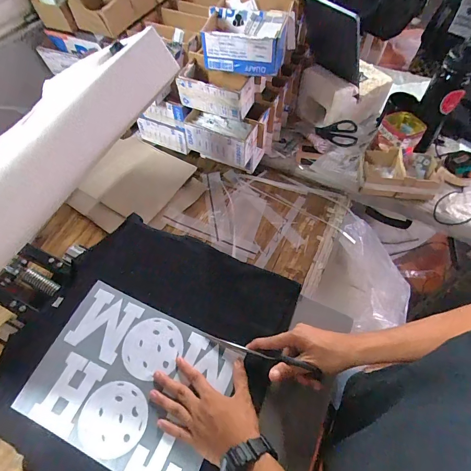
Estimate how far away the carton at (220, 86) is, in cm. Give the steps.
Opposite edges: (176, 78), (254, 101)
True span: about 18.0 cm
Span in the image = sqrt((254 - 176)^2 + (101 - 78)^2) = 81 px
Focal length: about 320 px
Distance from the camera = focal length * true span / span in the image = 320 * 18.0 / 81 = 71.1 cm
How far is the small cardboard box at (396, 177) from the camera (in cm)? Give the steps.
Opposite edges: (362, 169), (441, 179)
True span: about 20.0 cm
Span in the image = sqrt((441 - 362)^2 + (179 - 169)^2) = 80 px
Distance from the camera = focal length * true span / span in the image = 320 * 20.0 / 80 = 80.0 cm
